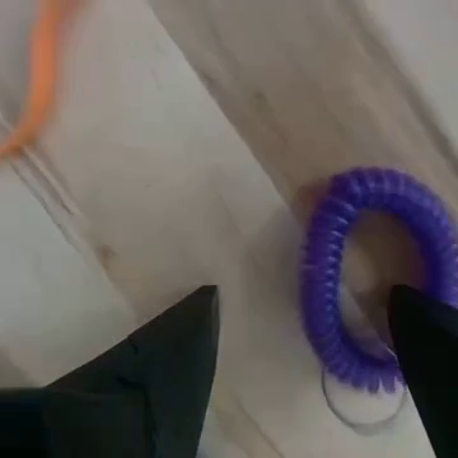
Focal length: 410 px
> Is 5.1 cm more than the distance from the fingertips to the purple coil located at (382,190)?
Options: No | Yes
Yes
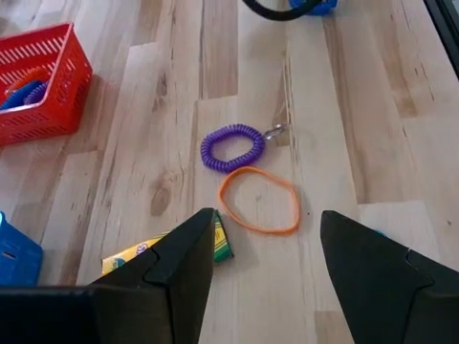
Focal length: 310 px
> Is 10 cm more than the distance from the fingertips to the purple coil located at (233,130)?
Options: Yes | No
No
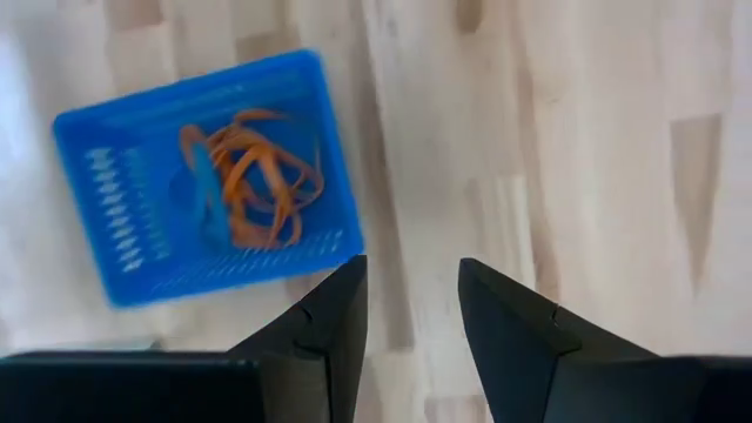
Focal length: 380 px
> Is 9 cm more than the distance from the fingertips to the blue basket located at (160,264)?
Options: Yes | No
No
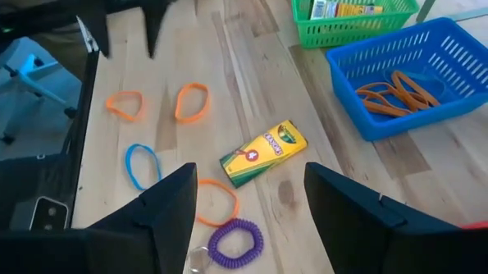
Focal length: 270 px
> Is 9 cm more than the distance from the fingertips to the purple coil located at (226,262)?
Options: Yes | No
No
